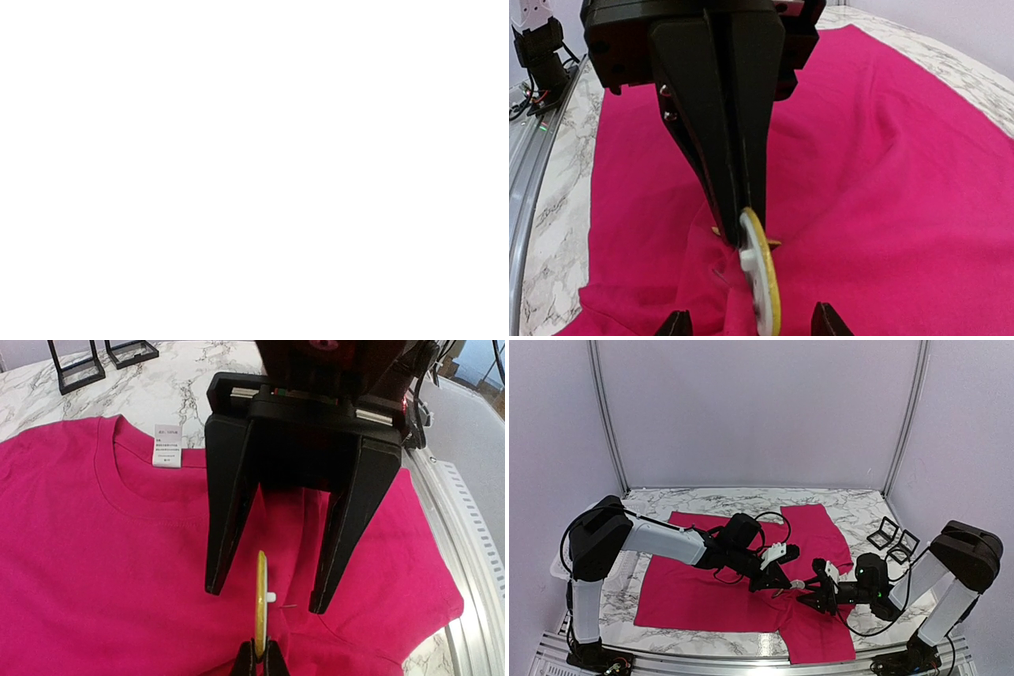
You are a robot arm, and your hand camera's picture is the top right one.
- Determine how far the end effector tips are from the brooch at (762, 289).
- The fingertips are 27 mm from the brooch at (762, 289).
